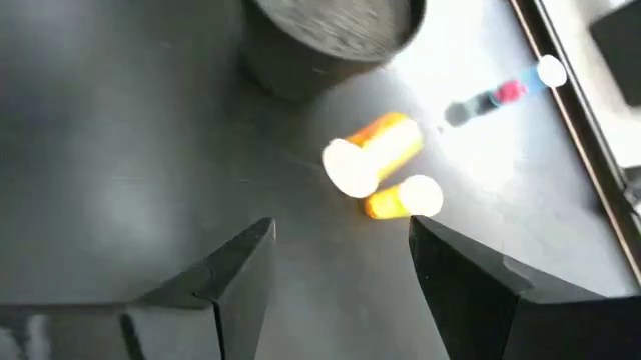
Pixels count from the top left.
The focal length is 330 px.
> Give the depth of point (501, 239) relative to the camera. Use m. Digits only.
0.300
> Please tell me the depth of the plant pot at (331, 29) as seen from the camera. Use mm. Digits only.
182
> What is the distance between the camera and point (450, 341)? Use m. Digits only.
0.082
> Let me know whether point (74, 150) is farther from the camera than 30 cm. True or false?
false
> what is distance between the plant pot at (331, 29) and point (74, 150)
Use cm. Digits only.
17.5
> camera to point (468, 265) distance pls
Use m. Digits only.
0.071
